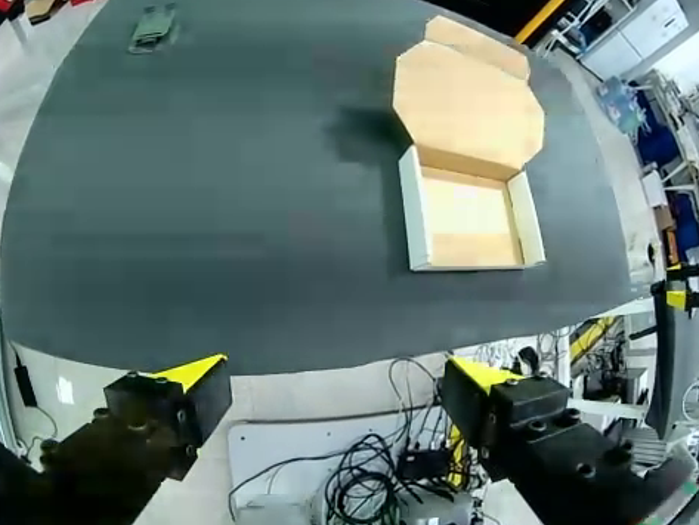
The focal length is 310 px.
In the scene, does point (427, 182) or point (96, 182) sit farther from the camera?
point (427, 182)

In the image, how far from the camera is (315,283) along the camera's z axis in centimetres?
31.9

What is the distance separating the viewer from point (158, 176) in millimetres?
287

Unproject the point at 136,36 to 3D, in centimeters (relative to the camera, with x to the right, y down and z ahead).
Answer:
(-30.8, -32.7, 28.3)

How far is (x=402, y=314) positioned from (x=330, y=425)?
0.756 meters

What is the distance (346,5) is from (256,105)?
12.23 inches

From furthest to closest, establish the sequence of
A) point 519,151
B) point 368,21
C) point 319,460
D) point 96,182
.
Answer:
point 319,460 > point 368,21 > point 519,151 > point 96,182

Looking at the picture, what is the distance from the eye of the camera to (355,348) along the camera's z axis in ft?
1.048

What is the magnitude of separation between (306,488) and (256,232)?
0.954 metres

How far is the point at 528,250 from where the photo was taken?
392mm

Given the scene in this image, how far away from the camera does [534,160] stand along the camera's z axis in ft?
1.548

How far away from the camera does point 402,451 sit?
3.131ft

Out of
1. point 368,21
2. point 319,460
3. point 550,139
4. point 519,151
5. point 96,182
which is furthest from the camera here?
point 319,460

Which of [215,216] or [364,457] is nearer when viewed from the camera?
[215,216]

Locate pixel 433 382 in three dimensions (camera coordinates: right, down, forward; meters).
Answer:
(0.325, 0.462, 1.111)

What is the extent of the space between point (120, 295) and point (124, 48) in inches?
14.70

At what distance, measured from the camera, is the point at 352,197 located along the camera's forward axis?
0.349 metres

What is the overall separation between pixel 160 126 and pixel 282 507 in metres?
1.095

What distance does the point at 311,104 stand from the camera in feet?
1.176

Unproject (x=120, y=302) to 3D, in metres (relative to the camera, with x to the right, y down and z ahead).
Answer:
(-0.232, 0.043, 0.254)

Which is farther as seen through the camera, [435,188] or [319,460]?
[319,460]

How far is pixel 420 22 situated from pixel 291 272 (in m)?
0.546

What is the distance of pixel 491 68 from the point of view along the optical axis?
0.333 m
